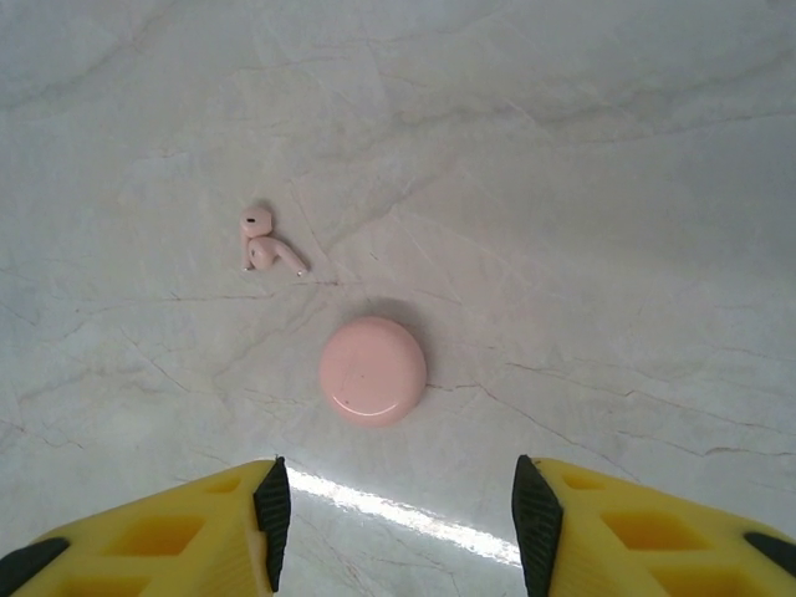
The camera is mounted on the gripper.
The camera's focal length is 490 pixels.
On a centred gripper, which side is a bumper pad against the whole earbud located at (261, 249) least needed, right or left?
Answer:
right
If this photo were rotated 180 degrees, which would then sit nearer the top edge, the whole earbud located at (261, 249) or the pink disc?
Answer:
the pink disc
